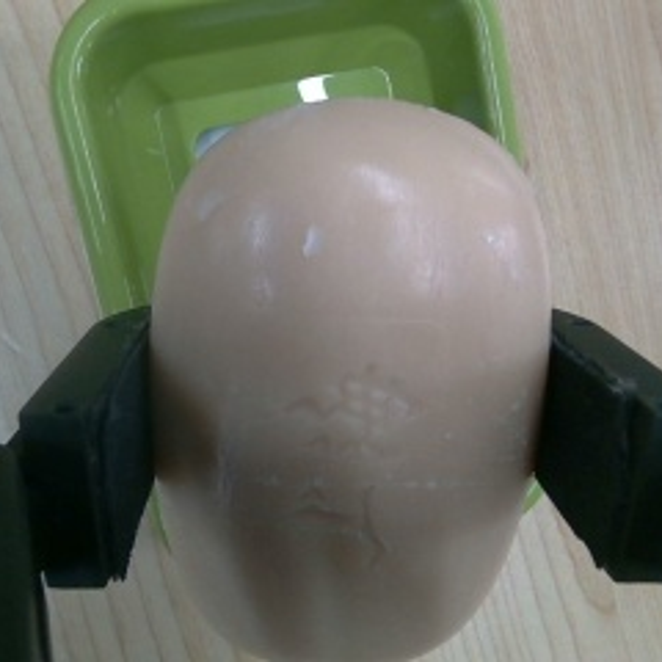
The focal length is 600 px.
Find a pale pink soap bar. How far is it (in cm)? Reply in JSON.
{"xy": [351, 293], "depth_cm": 7.2}
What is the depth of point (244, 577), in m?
0.085
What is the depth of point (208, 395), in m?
0.079
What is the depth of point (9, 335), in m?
0.152
